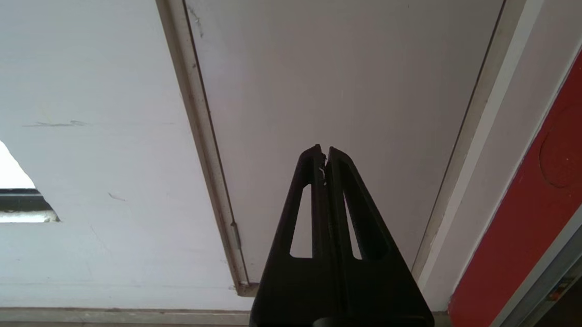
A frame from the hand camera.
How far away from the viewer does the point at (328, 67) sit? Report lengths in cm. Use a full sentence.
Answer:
From the lens, the point at (328, 67) is about 58.2cm away.
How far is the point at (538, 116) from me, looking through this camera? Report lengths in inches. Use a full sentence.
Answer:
The depth of the point at (538, 116) is 23.0in.
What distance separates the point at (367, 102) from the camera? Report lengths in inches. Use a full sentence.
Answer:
The point at (367, 102) is at a depth of 24.5in.
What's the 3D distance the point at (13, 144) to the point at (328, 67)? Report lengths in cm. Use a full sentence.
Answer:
The vector from the point at (13, 144) to the point at (328, 67) has a length of 65.3cm.
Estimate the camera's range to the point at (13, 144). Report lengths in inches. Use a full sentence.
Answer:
The point at (13, 144) sits 26.8in from the camera.
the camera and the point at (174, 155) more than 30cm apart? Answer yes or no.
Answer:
yes
